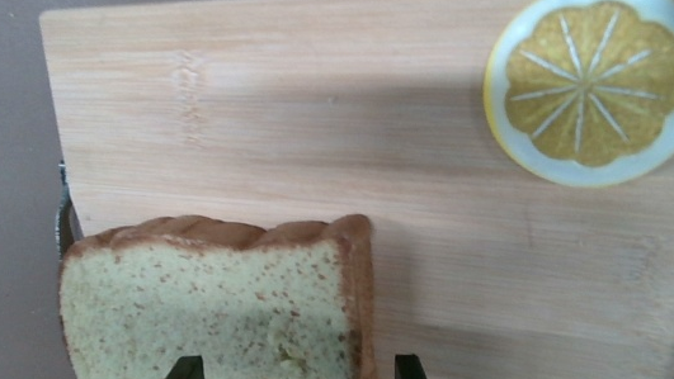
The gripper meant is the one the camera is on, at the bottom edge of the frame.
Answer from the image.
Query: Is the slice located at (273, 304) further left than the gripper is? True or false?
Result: true
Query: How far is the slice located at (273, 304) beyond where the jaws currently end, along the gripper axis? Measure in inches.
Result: 0.7
